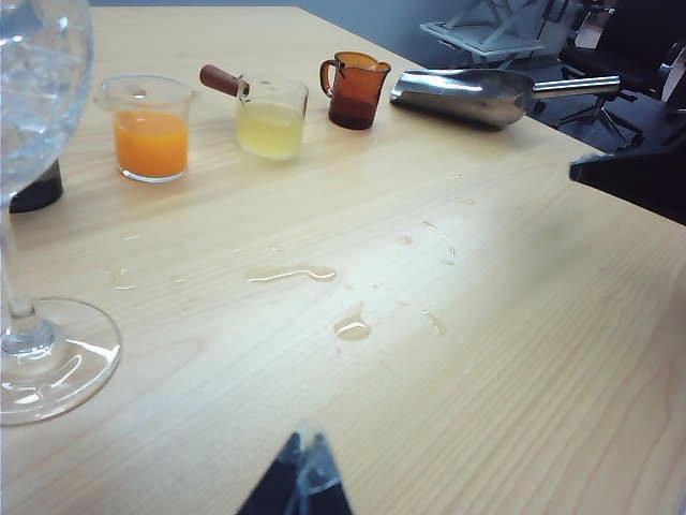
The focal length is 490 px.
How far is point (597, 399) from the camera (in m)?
0.281
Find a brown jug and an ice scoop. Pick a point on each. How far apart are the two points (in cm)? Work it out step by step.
Brown jug: at (356, 89), depth ≈ 48.9 cm
Ice scoop: at (473, 93), depth ≈ 56.8 cm
Gap in the image plane ≈ 13.8 cm
Depth gap = 56.8 − 48.9 = 7.9 cm
Distance = √(gap in the image plane² + depth gap²) = √(13.8² + 7.9²) = 15.9 cm
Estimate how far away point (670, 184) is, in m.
0.311
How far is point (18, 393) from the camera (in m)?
0.212
